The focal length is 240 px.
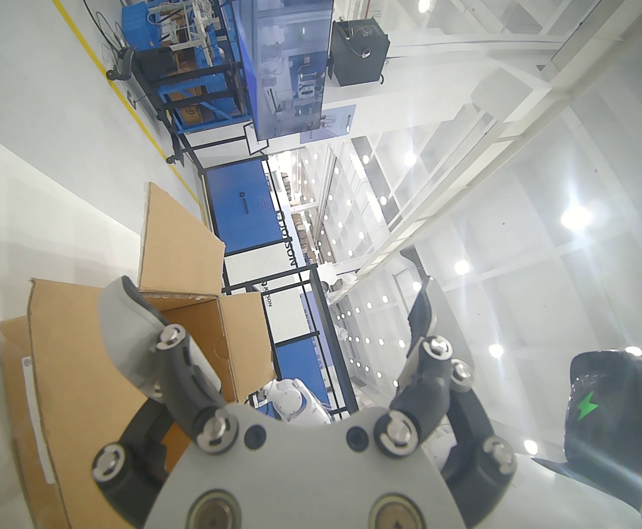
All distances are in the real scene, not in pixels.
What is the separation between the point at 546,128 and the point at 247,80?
503.1 centimetres

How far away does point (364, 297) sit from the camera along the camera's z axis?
7003mm

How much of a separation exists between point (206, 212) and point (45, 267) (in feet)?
11.193

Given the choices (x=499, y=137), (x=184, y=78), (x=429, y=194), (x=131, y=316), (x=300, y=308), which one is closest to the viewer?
(x=131, y=316)

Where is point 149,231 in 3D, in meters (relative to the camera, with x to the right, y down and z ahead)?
(-0.166, -0.039, 0.249)

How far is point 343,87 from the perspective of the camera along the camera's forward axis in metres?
3.131

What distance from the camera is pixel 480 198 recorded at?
458.3 cm

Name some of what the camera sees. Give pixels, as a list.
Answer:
- box [91,360]

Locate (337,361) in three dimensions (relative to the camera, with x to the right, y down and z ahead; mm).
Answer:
(149, 445, 1147)

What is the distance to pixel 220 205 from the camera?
11.252 ft

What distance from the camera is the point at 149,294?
0.864ft

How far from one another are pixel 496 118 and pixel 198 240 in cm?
496.0

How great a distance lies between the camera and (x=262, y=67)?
2099 mm

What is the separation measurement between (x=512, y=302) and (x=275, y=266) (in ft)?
14.134

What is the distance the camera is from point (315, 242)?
630.4 cm

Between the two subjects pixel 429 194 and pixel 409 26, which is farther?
pixel 429 194

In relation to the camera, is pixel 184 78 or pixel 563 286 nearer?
pixel 184 78

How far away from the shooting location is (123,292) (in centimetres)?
8.7
